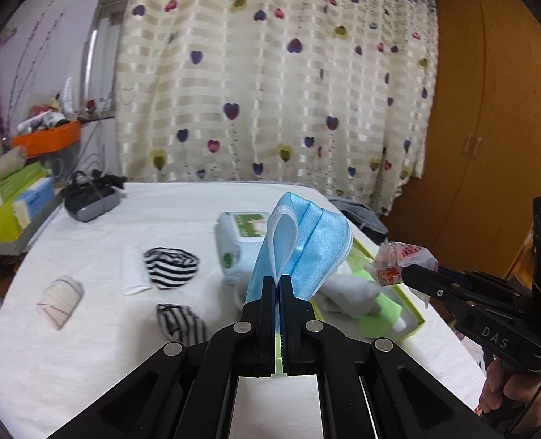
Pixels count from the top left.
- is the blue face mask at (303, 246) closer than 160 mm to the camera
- yes
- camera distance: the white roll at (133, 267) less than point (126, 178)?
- yes
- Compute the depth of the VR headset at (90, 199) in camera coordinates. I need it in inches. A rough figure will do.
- 15 in, roughly.
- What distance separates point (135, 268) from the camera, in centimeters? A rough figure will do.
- 28 cm.
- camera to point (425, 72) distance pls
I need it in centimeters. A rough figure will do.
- Its depth is about 68 cm.
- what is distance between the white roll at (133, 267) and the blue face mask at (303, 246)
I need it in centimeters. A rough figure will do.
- Close to 27 cm.
